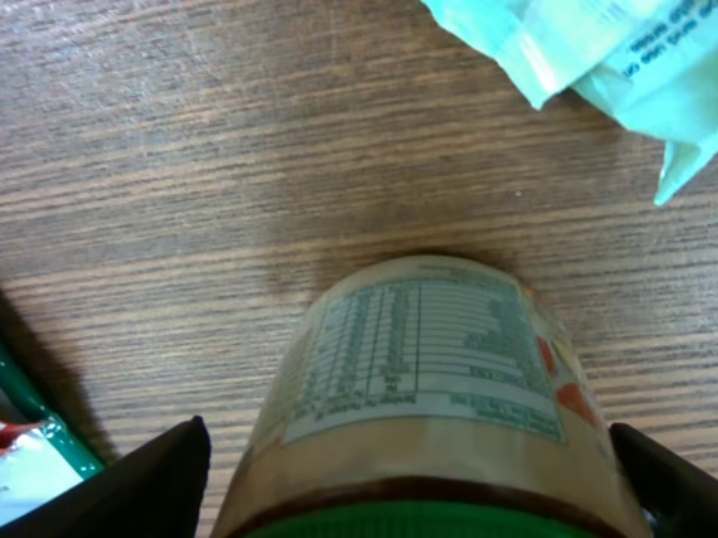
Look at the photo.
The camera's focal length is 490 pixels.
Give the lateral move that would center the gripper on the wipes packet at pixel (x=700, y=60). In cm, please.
Maybe 3.6 cm to the right.
